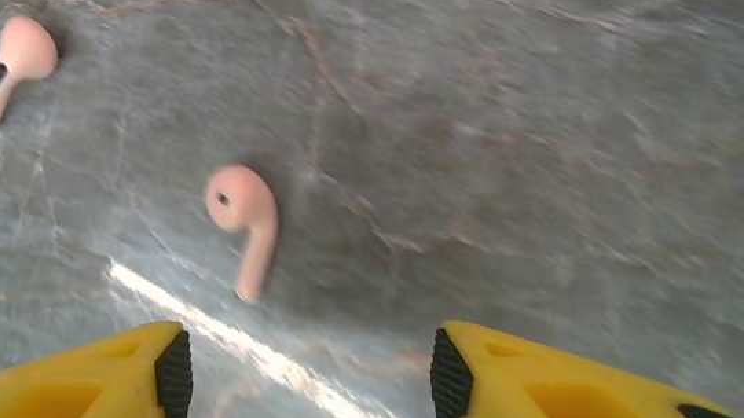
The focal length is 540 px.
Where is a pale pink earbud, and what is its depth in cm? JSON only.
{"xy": [241, 200], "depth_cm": 12.6}
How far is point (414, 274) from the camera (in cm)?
12.9
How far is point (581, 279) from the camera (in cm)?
12.3
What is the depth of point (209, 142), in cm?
13.6
